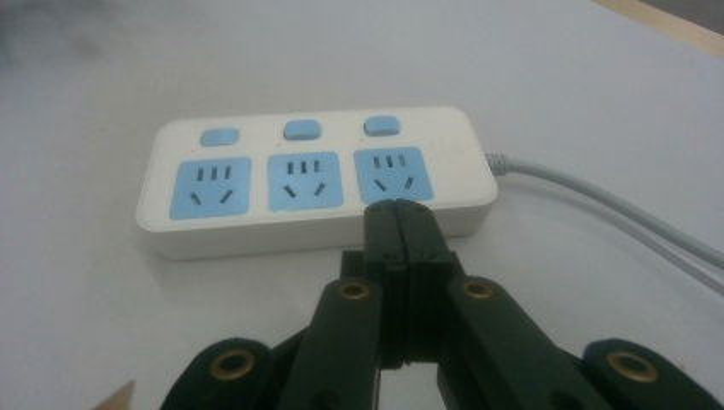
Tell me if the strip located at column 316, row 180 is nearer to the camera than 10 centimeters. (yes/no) No.
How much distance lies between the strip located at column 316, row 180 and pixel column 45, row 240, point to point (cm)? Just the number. 14.0
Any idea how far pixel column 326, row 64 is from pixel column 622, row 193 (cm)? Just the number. 21.4
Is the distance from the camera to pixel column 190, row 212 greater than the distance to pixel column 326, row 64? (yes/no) No.
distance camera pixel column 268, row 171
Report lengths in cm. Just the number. 17.8
